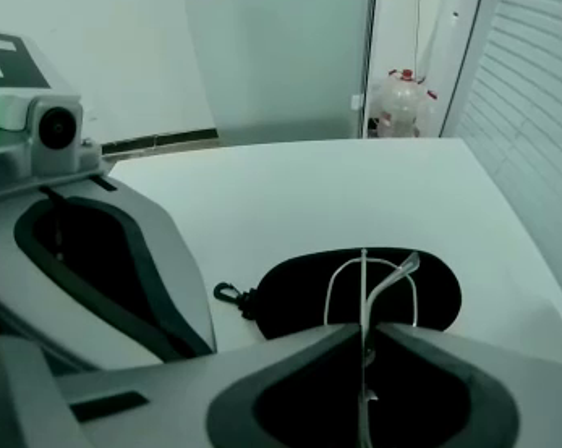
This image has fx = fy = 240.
How far is the case at pixel (295, 288) from where the picture was taken?
=> 20.0 cm or so.
distance pixel (465, 13) and the case at pixel (295, 288)
=> I get 44.6 cm.
How far would I have to move to get from pixel (282, 227) to pixel (242, 332) in a straight line?
=> Just about 11.4 cm.
At what distance from the camera does pixel (340, 123) appear?
=> Depth: 131.2 cm.
